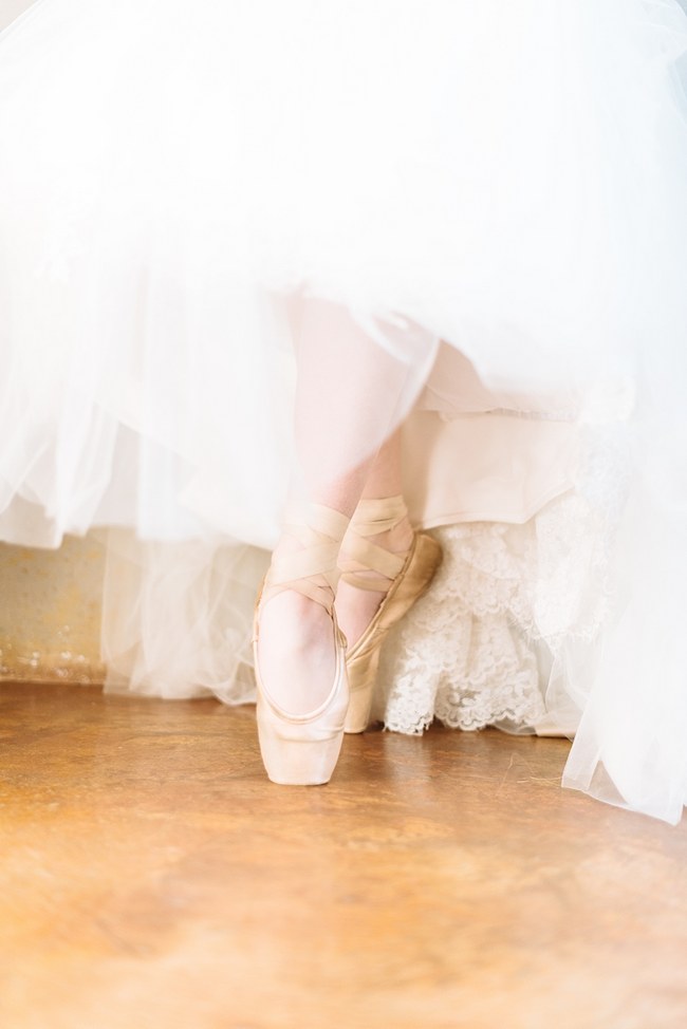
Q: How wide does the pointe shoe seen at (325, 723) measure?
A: roughly 7.0 centimeters
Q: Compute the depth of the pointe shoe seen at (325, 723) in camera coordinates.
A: roughly 122.4 centimeters
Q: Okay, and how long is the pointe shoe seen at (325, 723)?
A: roughly 22.0 centimeters
